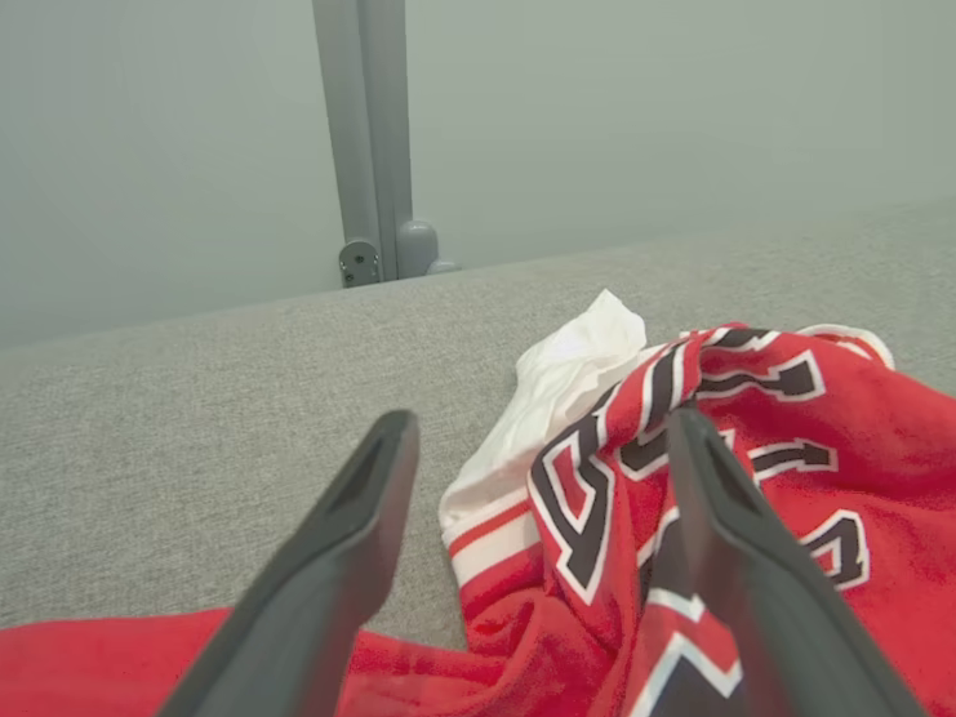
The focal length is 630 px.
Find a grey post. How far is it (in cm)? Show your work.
Position in the image: (369, 108)
Edge pixels: (328, 119), (408, 111)
Span in the image = √((408 − 328)² + (119 − 111)²) = 80 px
Physical span ≈ 6.9 cm
Depth = focal length × physical span ÷ span in the image = 630 × 6.9 ÷ 80 = 54.3 cm
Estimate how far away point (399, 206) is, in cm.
60.5
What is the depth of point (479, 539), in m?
0.166
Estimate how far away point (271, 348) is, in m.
0.270
